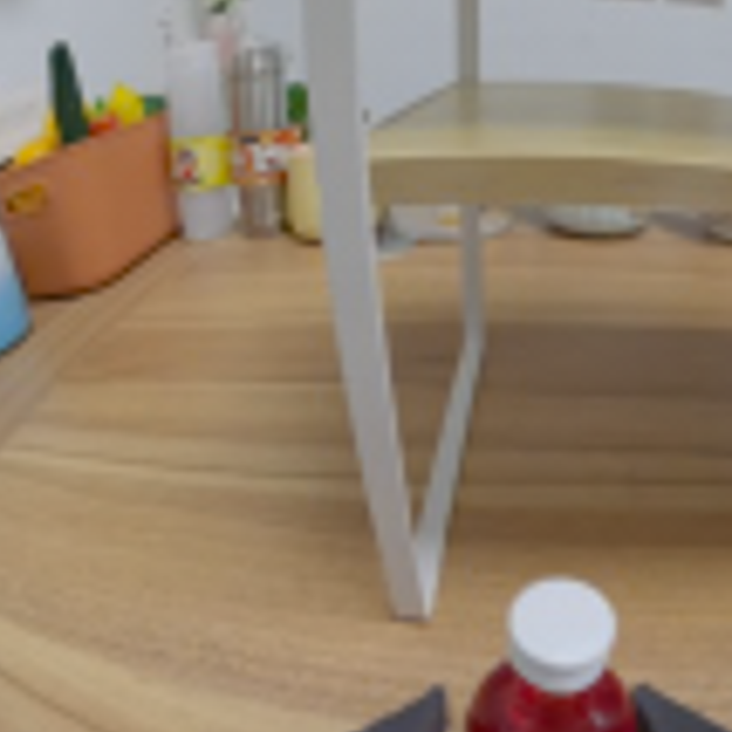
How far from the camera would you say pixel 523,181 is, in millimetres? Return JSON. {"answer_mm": 113}
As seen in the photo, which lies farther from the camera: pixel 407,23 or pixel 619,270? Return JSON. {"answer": "pixel 407,23"}
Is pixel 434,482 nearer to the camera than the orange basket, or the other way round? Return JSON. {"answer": "pixel 434,482"}
